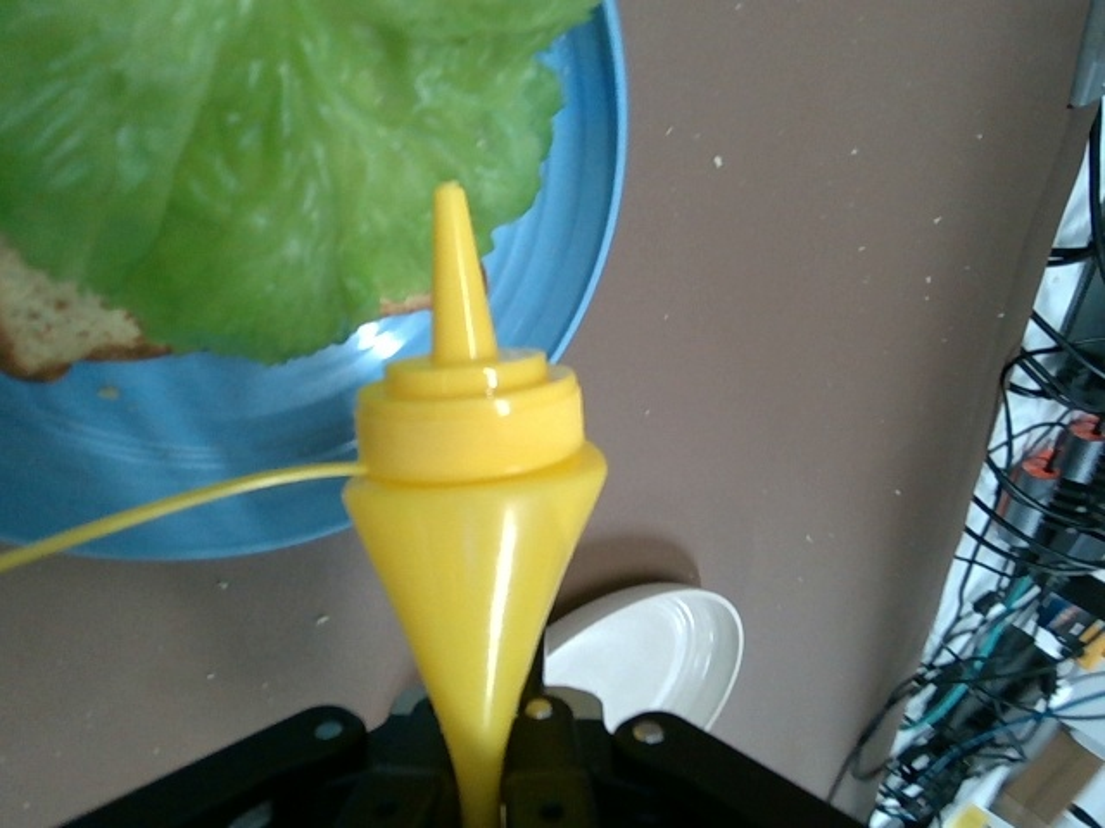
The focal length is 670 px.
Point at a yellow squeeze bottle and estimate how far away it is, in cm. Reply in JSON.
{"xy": [470, 508], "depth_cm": 10.2}
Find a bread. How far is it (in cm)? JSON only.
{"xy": [56, 326], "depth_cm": 14.2}
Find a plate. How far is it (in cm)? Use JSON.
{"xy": [113, 439], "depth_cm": 17.1}
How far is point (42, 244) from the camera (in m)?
0.112
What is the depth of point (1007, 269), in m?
0.417
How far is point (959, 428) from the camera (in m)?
0.489
